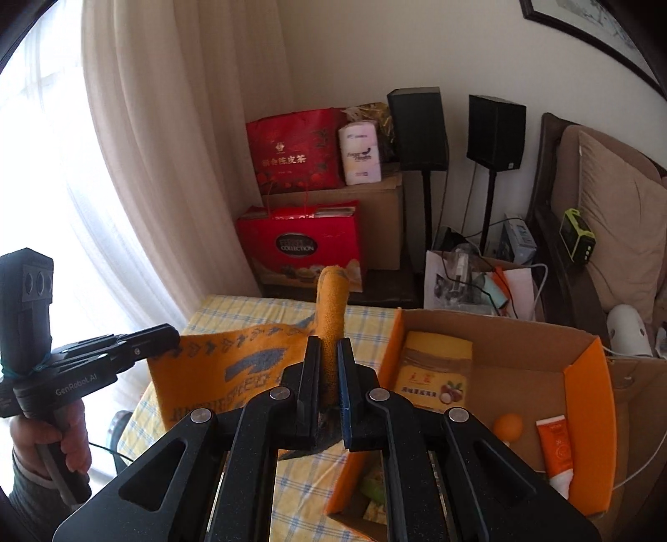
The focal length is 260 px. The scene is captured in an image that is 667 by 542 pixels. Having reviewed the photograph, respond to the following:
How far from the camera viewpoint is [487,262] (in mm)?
618

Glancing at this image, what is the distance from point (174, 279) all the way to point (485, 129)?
0.88 metres

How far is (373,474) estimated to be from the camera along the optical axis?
21.3 centimetres

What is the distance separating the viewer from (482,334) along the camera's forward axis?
0.27m

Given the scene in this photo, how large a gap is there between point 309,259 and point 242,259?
175mm

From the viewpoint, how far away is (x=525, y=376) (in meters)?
0.27

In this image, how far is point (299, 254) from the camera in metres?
0.68

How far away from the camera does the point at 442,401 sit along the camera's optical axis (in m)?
0.22

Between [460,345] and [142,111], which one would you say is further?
[142,111]

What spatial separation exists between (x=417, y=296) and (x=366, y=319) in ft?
1.03

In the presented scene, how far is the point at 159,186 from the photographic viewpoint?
0.40 m

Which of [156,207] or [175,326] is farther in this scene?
[175,326]

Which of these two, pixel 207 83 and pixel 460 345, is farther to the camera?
pixel 207 83

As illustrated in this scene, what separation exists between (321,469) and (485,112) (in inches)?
34.57

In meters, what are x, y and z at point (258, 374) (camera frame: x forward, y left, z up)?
(0.168, 0.048, -0.068)

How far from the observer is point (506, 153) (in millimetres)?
561

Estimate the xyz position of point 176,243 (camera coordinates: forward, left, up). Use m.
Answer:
(0.450, 0.302, 0.067)

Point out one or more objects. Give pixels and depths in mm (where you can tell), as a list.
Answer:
- yellow packet (438, 370): 252 mm
- orange tube (557, 450)
- orange ball (508, 425): 203 mm
- towel (234, 367): 180 mm
